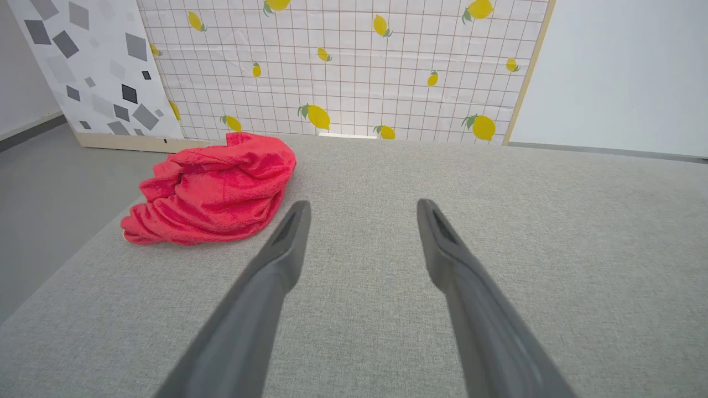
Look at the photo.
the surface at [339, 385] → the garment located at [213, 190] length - 20.8cm
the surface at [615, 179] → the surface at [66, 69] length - 168.2cm
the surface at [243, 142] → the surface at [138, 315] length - 19.7cm
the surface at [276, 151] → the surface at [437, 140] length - 80.2cm
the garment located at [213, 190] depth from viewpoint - 27.2cm
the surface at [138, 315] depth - 22.3cm
